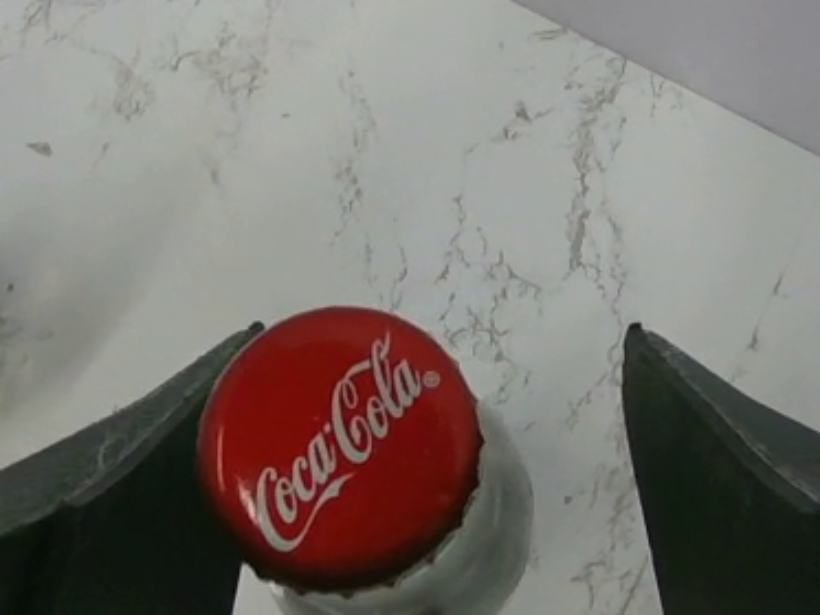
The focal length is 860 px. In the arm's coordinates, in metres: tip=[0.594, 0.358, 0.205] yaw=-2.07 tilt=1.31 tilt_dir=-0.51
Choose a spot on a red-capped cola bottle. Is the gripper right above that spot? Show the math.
Red-capped cola bottle: pixel (339, 446)
Going straight down, the gripper lands at: (430, 502)
Error right in the picture ≈ -0.011 m
Error up in the picture ≈ -0.030 m, after correcting for the viewing angle (in raw pixels, the point is above the landing spot)
Picture right, in the arm's axes = (cos(yaw), sin(yaw)) = (cos(-2.07), sin(-2.07)) = (-0.479, -0.878)
Picture up, in the arm's axes = (-sin(yaw), cos(yaw)) = (0.878, -0.479)
Move = error right · picture right + error up · picture up = -0.011 · (-0.479, -0.878) + (-0.030) · (0.878, -0.479) = (-0.021, 0.024) m
Goal = tip + move = (0.594, 0.358) + (-0.021, 0.024) = (0.573, 0.382) m
Length of the move = √((-0.021)² + 0.024²) = 0.032 m
Lined up (within 0.02 m)? 0.032 ≥ 0.02, so no
